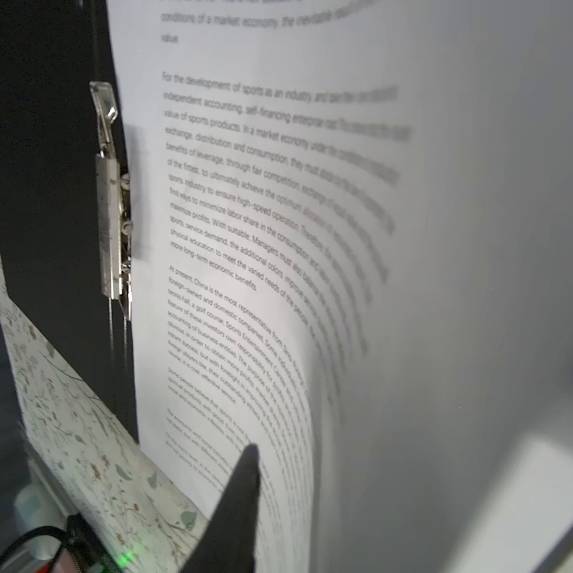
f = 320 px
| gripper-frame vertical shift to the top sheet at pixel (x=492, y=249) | up: 0.056 m |
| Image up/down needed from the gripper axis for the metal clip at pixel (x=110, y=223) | up |
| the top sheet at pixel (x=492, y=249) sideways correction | right: 0.055 m |
